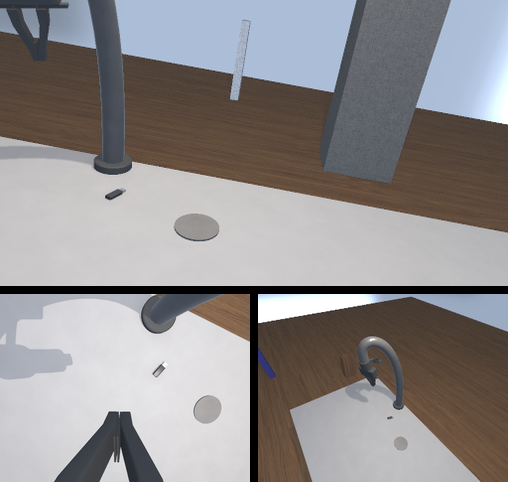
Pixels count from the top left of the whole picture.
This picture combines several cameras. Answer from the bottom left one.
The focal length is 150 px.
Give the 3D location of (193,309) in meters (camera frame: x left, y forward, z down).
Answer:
(-0.483, 1.062, -0.549)

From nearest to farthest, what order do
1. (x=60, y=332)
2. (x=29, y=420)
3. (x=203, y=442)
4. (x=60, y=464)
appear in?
1. (x=60, y=332)
2. (x=29, y=420)
3. (x=60, y=464)
4. (x=203, y=442)

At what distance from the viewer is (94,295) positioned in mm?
380

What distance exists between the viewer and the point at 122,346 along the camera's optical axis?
410 mm

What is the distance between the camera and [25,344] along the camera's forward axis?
38.6 cm

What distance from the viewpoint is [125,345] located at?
1.346ft

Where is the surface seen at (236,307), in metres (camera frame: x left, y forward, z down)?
(-0.812, 1.089, -0.584)

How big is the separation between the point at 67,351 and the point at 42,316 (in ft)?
0.32

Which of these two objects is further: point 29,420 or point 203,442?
point 203,442

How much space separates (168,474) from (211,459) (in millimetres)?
158

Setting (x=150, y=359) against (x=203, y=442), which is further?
(x=203, y=442)

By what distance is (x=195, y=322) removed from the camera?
417 millimetres

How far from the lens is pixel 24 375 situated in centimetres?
40.0

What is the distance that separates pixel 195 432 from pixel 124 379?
0.952 ft

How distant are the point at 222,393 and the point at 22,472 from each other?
0.65m

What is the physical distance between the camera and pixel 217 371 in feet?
1.48

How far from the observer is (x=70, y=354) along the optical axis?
40.1 cm
